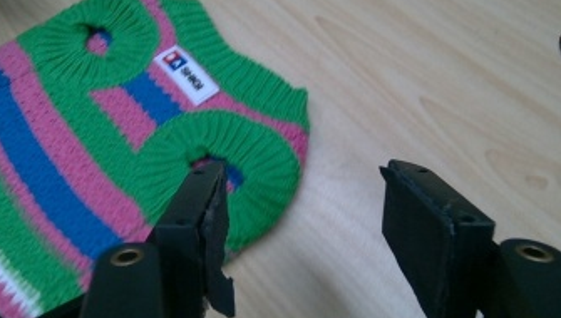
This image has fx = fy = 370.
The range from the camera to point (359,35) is 20.4 cm.
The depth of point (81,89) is 17.3 cm.
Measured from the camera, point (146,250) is 6.6 cm away.
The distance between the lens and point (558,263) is 6.3 cm.
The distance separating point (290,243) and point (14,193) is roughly 11.7 cm.
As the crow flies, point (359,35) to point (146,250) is 17.6 cm.
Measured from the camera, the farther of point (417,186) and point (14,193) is point (14,193).
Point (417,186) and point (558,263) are 2.9 cm apart.
